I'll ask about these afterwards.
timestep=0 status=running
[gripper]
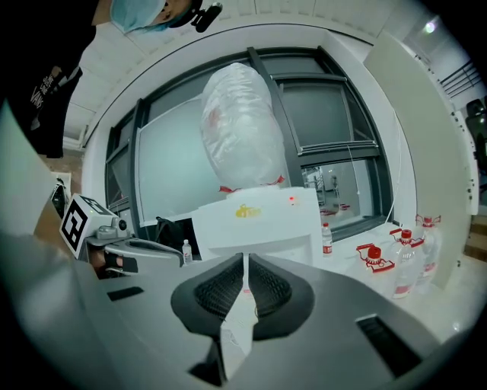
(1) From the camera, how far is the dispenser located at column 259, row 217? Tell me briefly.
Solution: It's about 0.242m away.
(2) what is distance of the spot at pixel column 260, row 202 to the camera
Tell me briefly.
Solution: Roughly 0.243m.
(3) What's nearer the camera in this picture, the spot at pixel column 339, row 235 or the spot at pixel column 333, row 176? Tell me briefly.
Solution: The spot at pixel column 339, row 235, by the look of it.
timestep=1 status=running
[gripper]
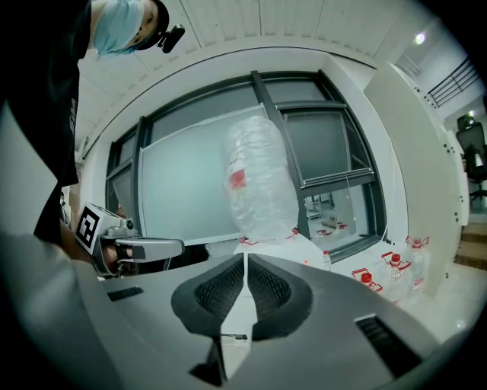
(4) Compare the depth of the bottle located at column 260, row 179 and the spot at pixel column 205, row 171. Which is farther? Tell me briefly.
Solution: The spot at pixel column 205, row 171, I'd say.
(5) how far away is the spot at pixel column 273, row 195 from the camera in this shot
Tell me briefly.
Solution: The depth is 0.325m.
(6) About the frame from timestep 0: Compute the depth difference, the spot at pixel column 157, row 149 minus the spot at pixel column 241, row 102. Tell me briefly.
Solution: The gap is 0.807m.
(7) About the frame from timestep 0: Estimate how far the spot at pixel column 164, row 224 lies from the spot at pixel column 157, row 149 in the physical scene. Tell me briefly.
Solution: Close to 0.883m.
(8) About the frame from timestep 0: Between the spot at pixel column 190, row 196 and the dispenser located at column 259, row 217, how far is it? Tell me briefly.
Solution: They're about 0.939m apart.
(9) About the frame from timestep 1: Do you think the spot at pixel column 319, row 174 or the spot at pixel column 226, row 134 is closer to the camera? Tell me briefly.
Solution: The spot at pixel column 226, row 134 is nearer.
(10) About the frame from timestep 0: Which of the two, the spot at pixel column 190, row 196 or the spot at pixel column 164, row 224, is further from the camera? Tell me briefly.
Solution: I think the spot at pixel column 190, row 196.
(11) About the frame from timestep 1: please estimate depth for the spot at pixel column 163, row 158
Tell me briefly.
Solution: Roughly 1.157m.
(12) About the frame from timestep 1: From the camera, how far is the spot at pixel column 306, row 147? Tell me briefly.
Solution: The spot at pixel column 306, row 147 sits about 1.019m away.
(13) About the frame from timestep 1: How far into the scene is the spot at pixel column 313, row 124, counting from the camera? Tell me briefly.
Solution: I'd say 1.026m.
